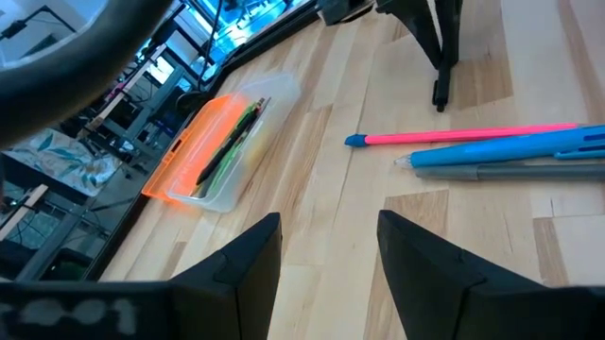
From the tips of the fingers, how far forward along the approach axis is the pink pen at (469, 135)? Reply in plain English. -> Approximately 114mm.
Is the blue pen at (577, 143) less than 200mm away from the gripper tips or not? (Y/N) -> Y
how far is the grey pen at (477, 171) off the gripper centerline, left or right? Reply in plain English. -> Approximately 99mm to the right.
